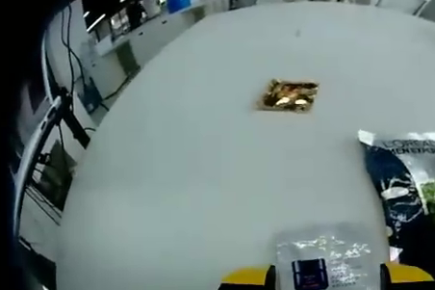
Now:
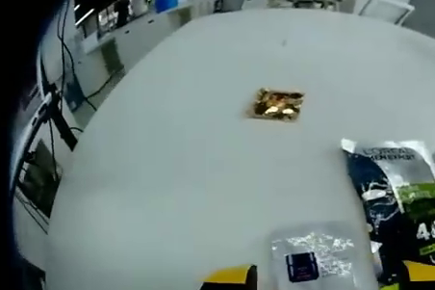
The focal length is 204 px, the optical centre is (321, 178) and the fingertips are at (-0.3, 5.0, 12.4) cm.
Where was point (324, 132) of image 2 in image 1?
[340, 123]
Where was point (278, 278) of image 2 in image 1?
[283, 287]
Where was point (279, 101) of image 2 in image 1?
[291, 92]
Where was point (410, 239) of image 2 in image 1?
[434, 244]
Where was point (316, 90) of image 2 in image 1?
[330, 81]
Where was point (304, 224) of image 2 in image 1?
[315, 226]
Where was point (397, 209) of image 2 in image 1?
[421, 210]
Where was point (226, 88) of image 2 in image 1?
[237, 81]
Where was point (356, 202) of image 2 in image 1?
[375, 201]
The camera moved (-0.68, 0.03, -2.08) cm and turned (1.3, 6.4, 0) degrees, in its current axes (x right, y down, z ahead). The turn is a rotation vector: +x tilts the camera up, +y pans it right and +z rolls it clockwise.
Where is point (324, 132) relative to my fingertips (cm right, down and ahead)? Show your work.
Same point in image 1: (340, 123)
Lens distortion: small
Without the rotation = (340, 123) rotated by (-1.3, -6.4, 0) degrees = (317, 128)
Shift in x = 317 - 324 = -7 px, too small to triangulate
Depth by eye ~ 22.5 cm
Right of the camera = (x - centre x) * depth / focal length = (324 - 321) * 22.5 / 204 = 0.3 cm
Down from the camera = (y - centre y) * depth / focal length = (132 - 178) * 22.5 / 204 = -5.1 cm
Offset = (right, down, depth) - fingertips = (0.3, -5.1, 22.5) - (-0.3, 5.0, 12.4) = (0.6, -10.1, 10.1) cm
Between the fingers? no
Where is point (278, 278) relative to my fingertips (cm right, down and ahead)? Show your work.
Same point in image 1: (283, 287)
Lens distortion: large, but it mostly cancels out here
Without the rotation = (283, 287) rotated by (-1.3, -6.4, 0) degrees = (258, 296)
Shift in x = 258 - 278 = -20 px
Pixels from centre = 258 - 321 = -63 px
Depth = (focal length * move right - pixels from centre * move ahead) / shift = (204 * (-0.68) - (-63) * (-2.08)) / (-20) = (-138.72 - 131.04) / (-20) = -269.76 / (-20) = 13.5 cm
Right of the camera ~ -3.1 cm
Down from the camera ~ 7.4 cm
Offset = (right, down, depth) - fingertips = (-3.1, 7.4, 13.5) - (-0.3, 5.0, 12.4) = (-2.8, 2.4, 1.1) cm
Between the fingers? no
